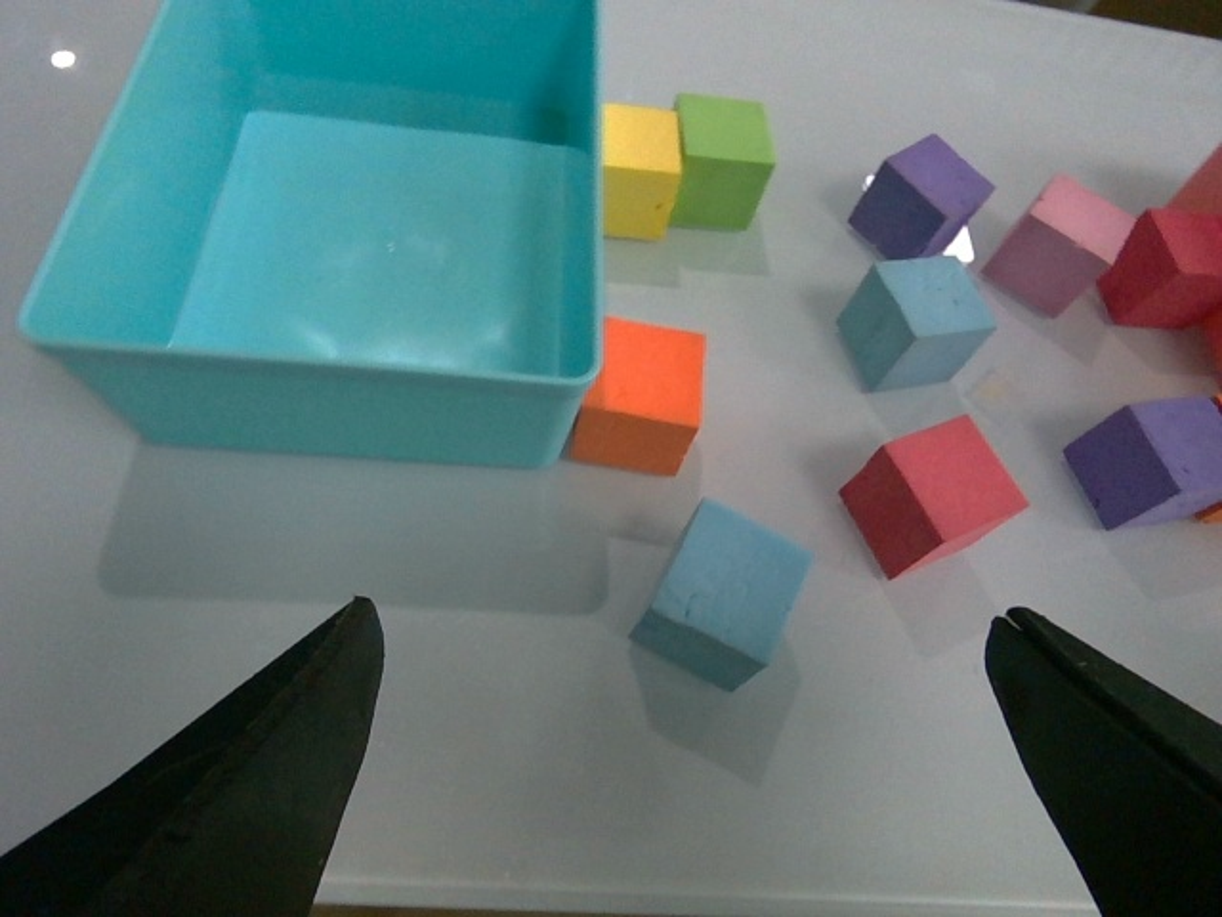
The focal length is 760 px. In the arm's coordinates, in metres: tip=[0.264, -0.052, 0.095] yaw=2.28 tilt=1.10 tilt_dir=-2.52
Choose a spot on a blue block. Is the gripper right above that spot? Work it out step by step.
Blue block: at (715, 619)
Going straight down, the gripper lands at: (501, 854)
Error right in the image ≈ 0.078 m
Error up in the image ≈ 0.088 m
Image right, in the arm's axes = (cos(yaw), sin(yaw)) = (cos(2.28), sin(2.28)) = (-0.651, 0.759)
Image up, in the arm's axes = (-sin(yaw), cos(yaw)) = (-0.759, -0.651)
Move = error right × image right + error up × image up = 0.078 × (-0.651, 0.759) + 0.088 × (-0.759, -0.651) = (-0.118, 0.002) m
Goal = tip + move = (0.264, -0.052) + (-0.118, 0.002) = (0.146, -0.050) m
Length of the move = √((-0.118)² + 0.002²) = 0.118 m
Lined up (within 0.02 m)? 0.118 ≥ 0.02, so no
